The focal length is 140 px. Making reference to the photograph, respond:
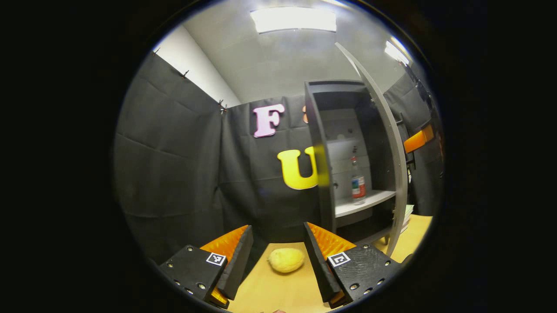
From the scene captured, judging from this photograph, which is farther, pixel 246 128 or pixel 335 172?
pixel 246 128

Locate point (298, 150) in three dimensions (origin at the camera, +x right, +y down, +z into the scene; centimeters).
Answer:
(16.7, -6.1, 102.8)

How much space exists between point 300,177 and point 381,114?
698 mm

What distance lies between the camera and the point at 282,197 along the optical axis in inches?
36.90

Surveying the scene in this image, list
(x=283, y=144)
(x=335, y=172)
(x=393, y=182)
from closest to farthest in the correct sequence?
1. (x=393, y=182)
2. (x=335, y=172)
3. (x=283, y=144)

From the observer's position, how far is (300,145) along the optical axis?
3.480 ft

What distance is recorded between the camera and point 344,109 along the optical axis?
0.832 m

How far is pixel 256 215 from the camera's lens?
3.086 ft

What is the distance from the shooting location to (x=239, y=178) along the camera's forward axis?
1.051 meters

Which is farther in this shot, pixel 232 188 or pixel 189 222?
pixel 232 188

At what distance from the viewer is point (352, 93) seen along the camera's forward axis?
0.615 metres

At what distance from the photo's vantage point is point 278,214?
91.5 centimetres

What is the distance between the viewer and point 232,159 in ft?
3.673

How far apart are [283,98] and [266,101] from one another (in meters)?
0.168

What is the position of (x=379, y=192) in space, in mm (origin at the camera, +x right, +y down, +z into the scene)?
(585, 226, 602)

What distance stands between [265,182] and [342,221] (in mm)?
616

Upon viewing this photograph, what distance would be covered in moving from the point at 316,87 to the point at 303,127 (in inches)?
20.04

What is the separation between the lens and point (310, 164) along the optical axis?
98.6 cm

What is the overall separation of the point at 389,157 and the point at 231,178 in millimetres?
1095

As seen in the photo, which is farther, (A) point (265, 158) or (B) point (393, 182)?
(A) point (265, 158)

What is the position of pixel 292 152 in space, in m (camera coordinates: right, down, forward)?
(0.119, -0.042, 1.014)

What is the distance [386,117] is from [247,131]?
105.9cm

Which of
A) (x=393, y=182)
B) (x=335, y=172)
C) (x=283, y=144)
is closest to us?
(x=393, y=182)
